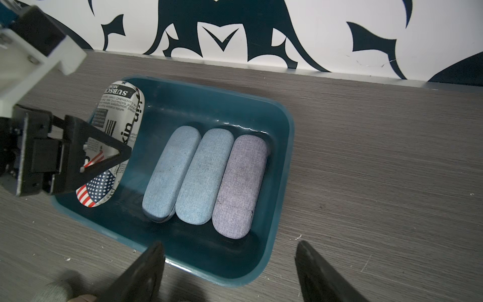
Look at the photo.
Can you estimate how wide the oblong woven lavender case at <239, 185> actually is (centimeters)? Leave out the unit. Answer: 5.8
Of the wood-grain tabletop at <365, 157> and the oblong woven lavender case at <239, 185>, which sits deeper in the scene? Answer: wood-grain tabletop
Estimate the distance that separates the heathered light-blue oblong fabric case at <169, 172> and the oblong newspaper-print case at <120, 109>. (Unit: centimeters) Leave out the unit. Answer: 11.1
Work out whether the oblong newspaper-print case at <120, 109> or the heathered light-blue oblong fabric case at <169, 172> is the more distant one. Answer: heathered light-blue oblong fabric case
